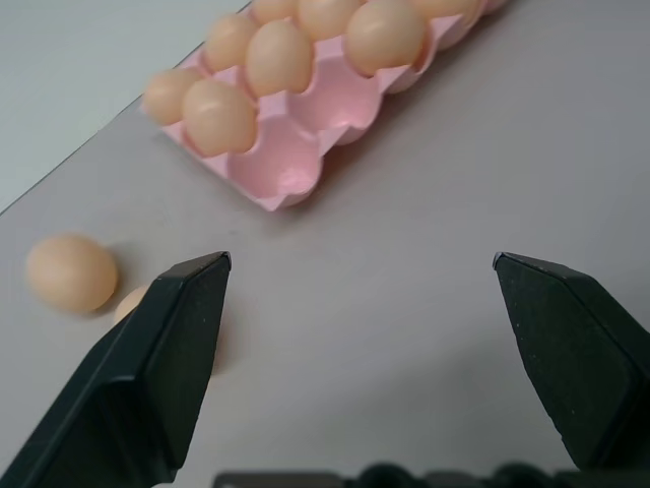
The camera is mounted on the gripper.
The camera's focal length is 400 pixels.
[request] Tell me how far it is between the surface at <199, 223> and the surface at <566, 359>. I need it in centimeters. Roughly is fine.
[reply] Approximately 19 centimeters.
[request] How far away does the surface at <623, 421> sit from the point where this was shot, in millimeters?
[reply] Approximately 61 millimeters.
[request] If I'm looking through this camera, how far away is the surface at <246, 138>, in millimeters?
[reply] Approximately 208 millimeters.
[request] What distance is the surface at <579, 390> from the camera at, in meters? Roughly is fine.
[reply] Approximately 0.07 meters.
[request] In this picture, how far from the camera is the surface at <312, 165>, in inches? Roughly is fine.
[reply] Approximately 8 inches.
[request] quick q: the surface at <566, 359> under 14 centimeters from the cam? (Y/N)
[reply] Y.
